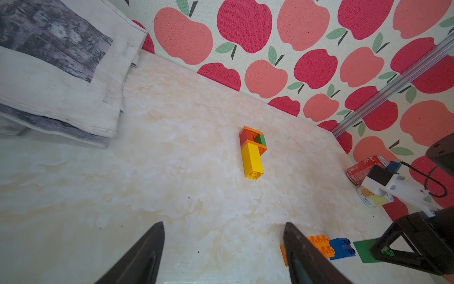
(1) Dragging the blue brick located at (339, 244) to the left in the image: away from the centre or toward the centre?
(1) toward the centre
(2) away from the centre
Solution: 1
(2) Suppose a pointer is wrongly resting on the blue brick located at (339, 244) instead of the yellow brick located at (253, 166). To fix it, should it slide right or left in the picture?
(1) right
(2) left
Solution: 2
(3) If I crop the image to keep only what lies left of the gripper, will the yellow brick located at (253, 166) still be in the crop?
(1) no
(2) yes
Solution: 1
